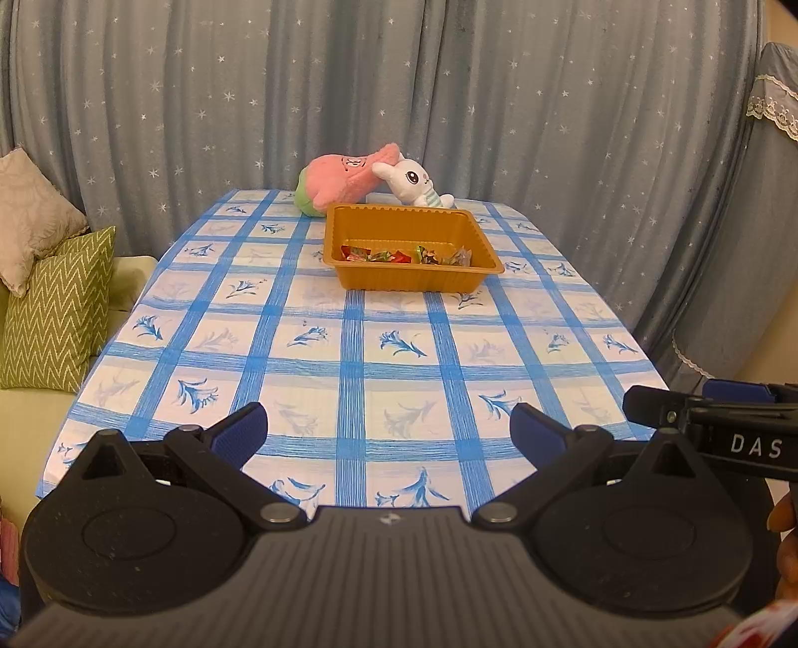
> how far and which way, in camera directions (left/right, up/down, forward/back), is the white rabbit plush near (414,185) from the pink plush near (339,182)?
5.9 in to the right; 0.3 in down; 0.0 in forward
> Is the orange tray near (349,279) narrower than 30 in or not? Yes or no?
yes
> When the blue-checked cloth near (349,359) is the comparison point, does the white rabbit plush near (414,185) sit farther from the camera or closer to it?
farther
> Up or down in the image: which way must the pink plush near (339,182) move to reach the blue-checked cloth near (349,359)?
down
